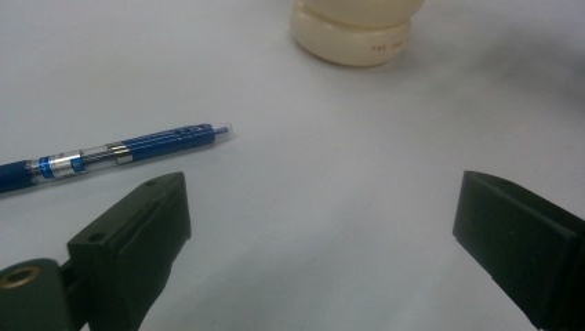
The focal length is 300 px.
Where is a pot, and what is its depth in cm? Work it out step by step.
Pixel: (352, 42)
Edges: (291, 33), (409, 33)
Apparent size = 409 − 291 = 118 px
Actual size ≈ 9.2 cm
Depth = focal length × actual size ÷ apparent size = 300 × 9.2 ÷ 118 = 23.4 cm
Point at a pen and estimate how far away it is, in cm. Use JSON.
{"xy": [117, 152], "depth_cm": 15.1}
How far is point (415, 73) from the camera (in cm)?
24.7
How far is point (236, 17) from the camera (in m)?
0.280
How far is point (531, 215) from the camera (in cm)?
6.8
